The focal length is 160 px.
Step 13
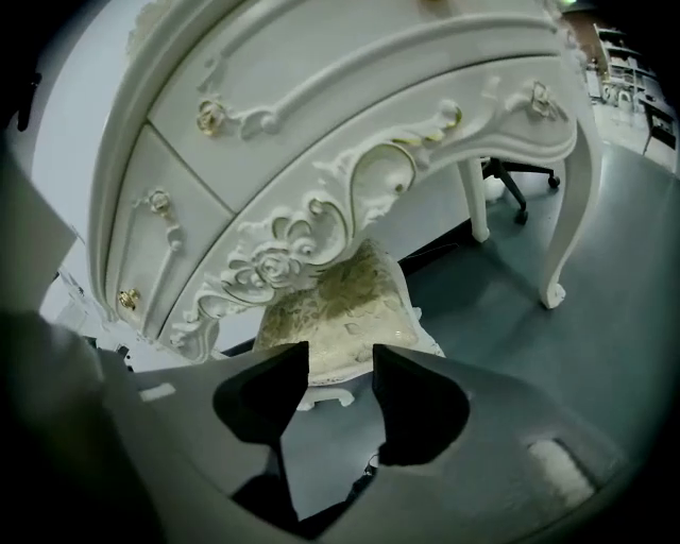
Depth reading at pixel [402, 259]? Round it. 27 in.
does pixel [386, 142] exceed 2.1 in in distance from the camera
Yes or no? Yes.
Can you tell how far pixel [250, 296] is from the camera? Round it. 6 in.
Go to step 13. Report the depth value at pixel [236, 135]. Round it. 3 in.
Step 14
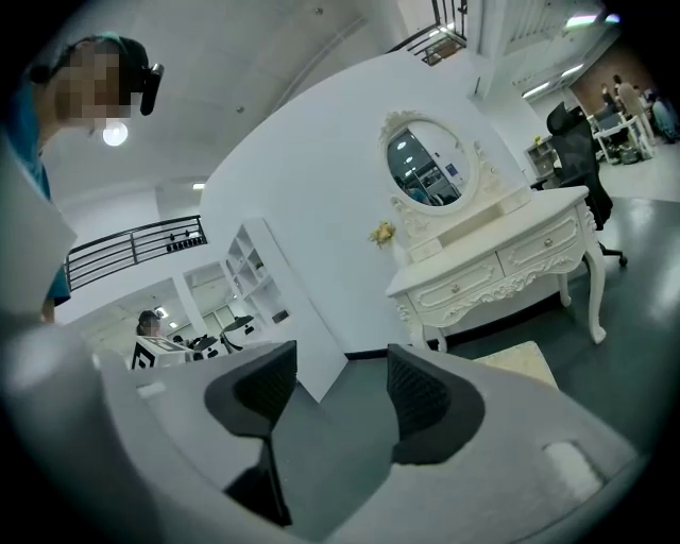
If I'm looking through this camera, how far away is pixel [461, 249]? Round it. 25 in.
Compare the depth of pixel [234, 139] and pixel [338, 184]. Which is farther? Pixel [234, 139].
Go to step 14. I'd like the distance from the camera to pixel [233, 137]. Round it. 123 in.
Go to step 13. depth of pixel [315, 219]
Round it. 4 in.
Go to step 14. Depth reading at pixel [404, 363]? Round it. 3 in.
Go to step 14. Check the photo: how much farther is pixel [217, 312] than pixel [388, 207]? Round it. 138 in.
